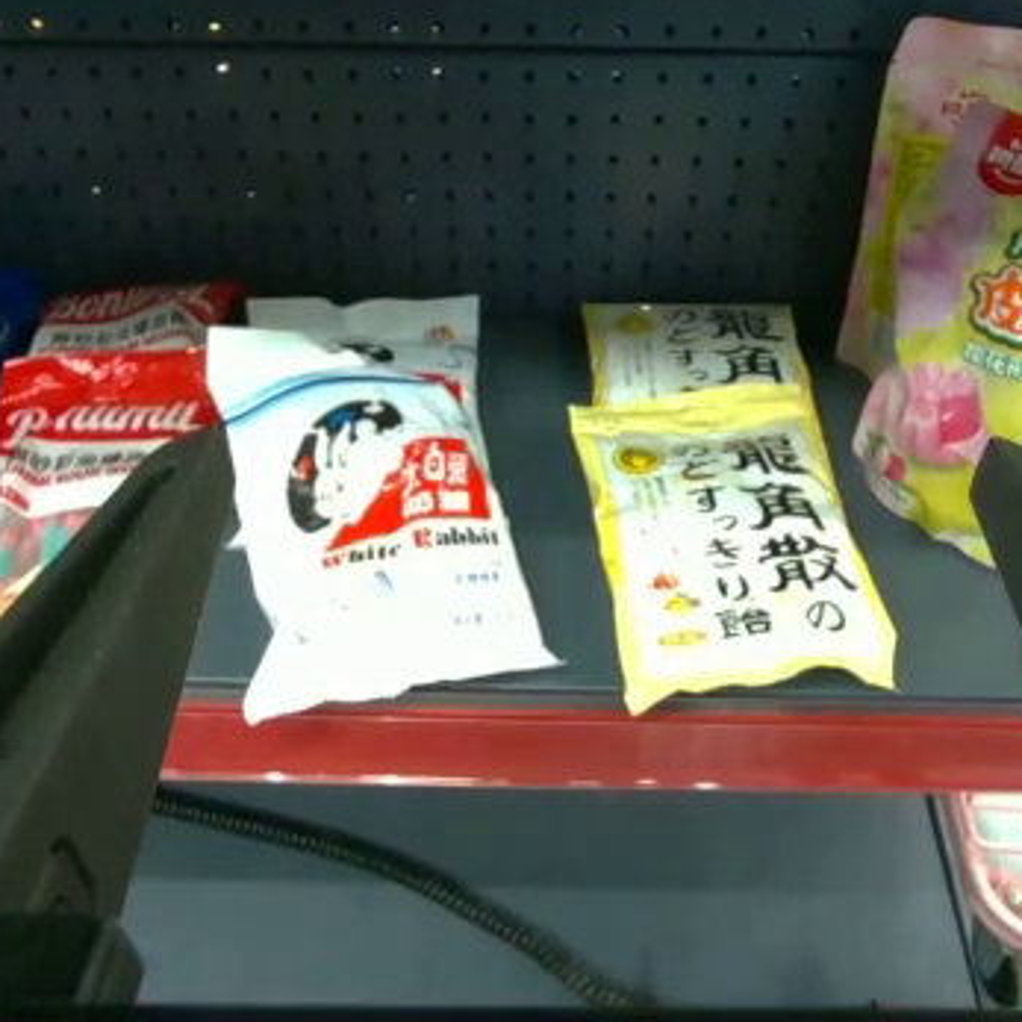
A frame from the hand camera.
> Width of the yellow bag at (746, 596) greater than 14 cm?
no
